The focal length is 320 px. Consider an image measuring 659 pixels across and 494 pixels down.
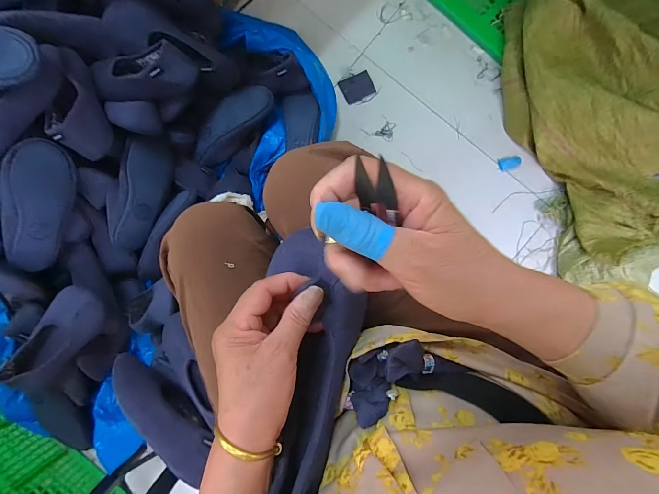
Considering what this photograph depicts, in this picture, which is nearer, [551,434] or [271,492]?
[551,434]

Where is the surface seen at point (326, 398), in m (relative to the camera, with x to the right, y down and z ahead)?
(-0.002, 0.122, 0.259)

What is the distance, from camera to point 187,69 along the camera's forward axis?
0.645 metres

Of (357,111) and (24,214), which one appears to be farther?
(357,111)

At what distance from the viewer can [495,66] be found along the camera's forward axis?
77.9 cm

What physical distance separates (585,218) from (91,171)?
1.077m

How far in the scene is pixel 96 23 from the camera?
0.643 meters

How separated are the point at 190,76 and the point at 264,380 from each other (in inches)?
25.75

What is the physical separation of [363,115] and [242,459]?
0.753 meters

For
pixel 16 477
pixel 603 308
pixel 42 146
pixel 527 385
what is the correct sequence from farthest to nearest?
1. pixel 16 477
2. pixel 42 146
3. pixel 527 385
4. pixel 603 308

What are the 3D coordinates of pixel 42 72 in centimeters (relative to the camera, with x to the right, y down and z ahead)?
(-51.1, -31.2, 56.9)

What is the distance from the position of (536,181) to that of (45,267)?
1118 mm

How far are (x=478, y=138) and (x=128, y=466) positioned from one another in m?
1.122

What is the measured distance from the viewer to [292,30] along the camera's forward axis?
2.570ft

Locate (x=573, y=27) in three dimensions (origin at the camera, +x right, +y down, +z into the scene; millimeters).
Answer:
(506, -455, 661)

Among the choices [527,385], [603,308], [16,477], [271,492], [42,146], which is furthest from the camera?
[16,477]

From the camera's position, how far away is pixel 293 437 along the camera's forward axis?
0.266m

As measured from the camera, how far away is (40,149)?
59.9 cm

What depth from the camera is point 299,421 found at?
275mm

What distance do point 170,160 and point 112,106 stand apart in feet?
0.456

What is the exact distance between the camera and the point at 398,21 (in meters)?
0.791

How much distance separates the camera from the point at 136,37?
27.29 inches
